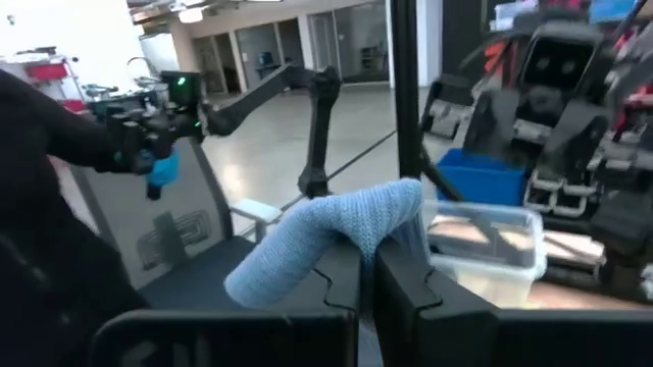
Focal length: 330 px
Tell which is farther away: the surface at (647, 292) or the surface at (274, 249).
the surface at (647, 292)
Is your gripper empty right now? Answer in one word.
No
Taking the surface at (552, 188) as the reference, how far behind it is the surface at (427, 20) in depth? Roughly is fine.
281 cm
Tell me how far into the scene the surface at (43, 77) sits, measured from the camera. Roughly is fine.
419 cm
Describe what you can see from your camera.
My dark gripper is pinching a light blue knitted fabric item, with a mesh-backed chair and a black robot arm to the left, a clear plastic bin and a blue bin to the right, and a large open room behind.
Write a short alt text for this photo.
A robot gripper holds up a light blue knitted item in a cluttered workshop.
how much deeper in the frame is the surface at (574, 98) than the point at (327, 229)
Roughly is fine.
17 cm
